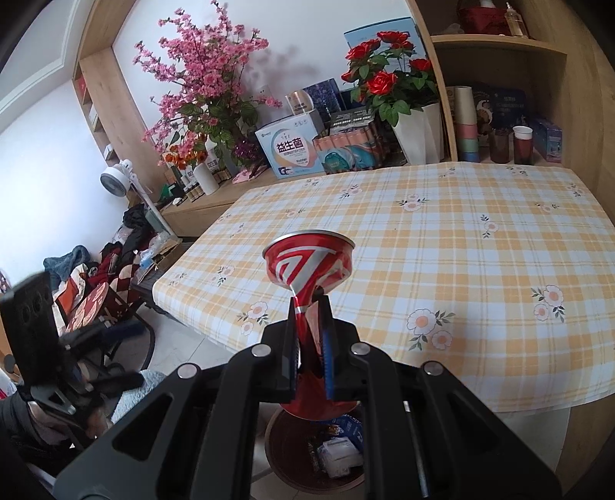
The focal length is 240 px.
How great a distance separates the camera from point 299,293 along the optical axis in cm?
10.5

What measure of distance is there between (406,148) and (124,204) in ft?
8.261

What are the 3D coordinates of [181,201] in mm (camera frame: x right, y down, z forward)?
(-958, -341, 1585)

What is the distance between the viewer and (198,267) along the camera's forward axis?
611mm

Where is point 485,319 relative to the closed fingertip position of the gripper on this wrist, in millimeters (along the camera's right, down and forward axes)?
(227, 58, 101)

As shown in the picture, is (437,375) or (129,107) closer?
(437,375)

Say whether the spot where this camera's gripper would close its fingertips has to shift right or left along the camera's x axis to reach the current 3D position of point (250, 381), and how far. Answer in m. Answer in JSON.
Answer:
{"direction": "left", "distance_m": 0.019}

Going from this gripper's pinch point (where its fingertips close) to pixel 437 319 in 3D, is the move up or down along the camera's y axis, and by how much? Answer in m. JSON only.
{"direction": "down", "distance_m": 0.059}

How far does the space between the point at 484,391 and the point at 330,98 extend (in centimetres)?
94.7

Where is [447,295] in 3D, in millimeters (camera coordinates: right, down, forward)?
(194, 68, 286)

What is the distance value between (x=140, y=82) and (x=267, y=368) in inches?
92.58

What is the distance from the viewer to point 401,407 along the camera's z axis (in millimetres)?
50

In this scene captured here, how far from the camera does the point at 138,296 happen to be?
1567mm

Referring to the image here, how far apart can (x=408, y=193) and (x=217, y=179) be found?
130.2cm

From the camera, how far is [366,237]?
449 mm

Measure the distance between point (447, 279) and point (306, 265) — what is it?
286 millimetres

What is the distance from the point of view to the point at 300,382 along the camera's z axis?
0.093 metres

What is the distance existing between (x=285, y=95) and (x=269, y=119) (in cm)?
18.6

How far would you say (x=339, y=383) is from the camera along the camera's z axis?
0.222 ft

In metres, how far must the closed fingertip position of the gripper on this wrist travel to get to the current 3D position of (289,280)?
0.030

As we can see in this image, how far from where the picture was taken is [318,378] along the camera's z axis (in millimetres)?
94

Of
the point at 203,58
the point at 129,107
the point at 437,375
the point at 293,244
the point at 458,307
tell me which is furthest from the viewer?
the point at 129,107

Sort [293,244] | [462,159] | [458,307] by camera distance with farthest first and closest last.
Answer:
[462,159] → [458,307] → [293,244]

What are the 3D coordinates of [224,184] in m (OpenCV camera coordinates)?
(-0.526, -0.387, 1.389)

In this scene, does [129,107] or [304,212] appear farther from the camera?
[129,107]

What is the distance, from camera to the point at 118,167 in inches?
49.42

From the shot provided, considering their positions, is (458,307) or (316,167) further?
(316,167)
